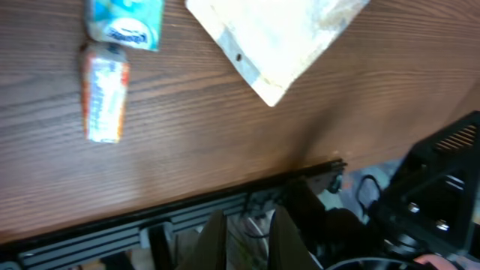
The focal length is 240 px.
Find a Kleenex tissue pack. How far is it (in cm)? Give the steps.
Pixel: (124, 21)
Endpoints: (87, 25), (160, 25)
Size in the image = 160 - 87 = 73 px
Physical size ~ 5.4 cm
Distance = focal length * physical size / size in the image = 240 * 5.4 / 73 = 17.8 cm
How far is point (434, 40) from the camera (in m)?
0.432
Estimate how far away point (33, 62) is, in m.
0.195
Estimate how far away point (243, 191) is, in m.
0.413
